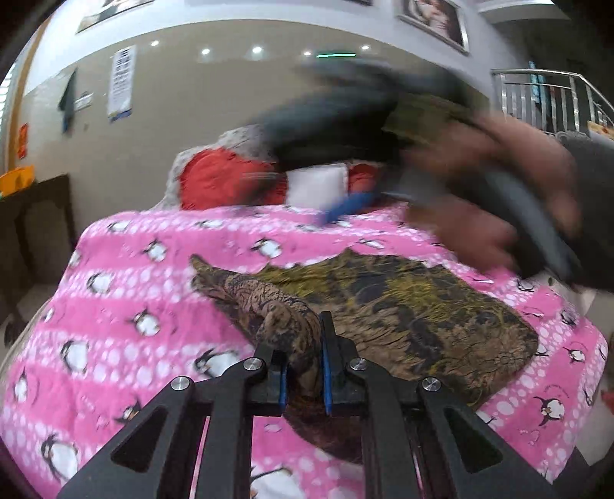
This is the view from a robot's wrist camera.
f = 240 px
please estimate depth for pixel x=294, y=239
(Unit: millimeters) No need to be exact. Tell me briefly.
413 mm, roughly.
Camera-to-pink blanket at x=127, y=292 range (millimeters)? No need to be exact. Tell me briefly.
267 mm or so.
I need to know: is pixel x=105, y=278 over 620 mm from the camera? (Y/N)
N.
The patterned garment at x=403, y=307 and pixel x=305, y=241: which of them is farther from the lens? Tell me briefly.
Pixel x=305, y=241 sits farther back.
